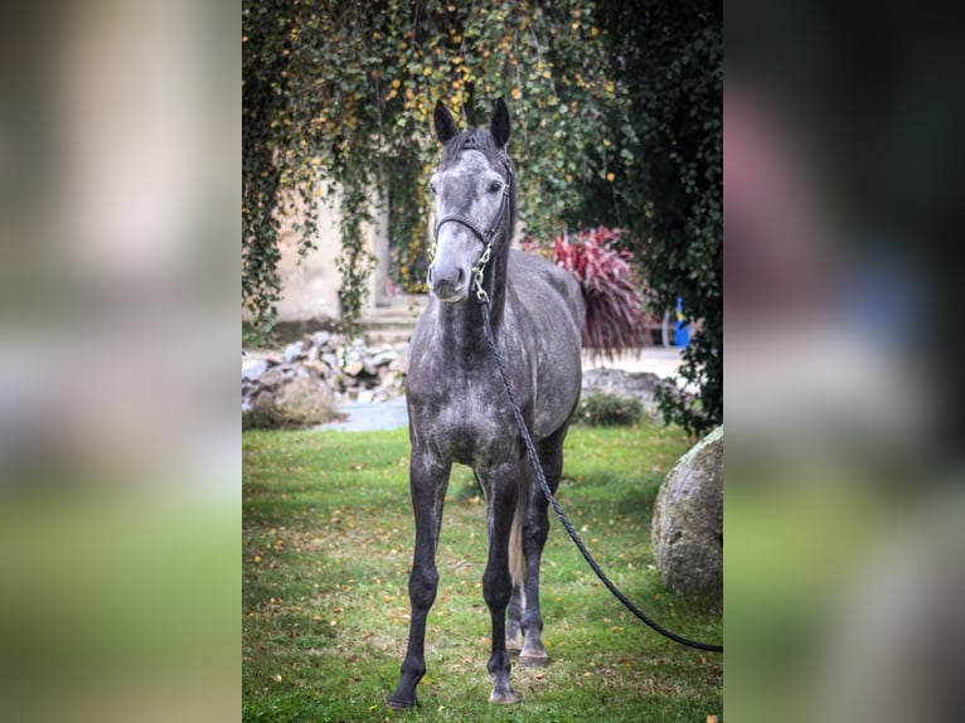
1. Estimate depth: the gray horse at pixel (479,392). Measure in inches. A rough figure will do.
roughly 189 inches
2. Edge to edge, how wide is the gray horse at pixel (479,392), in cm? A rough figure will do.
roughly 55 centimetres
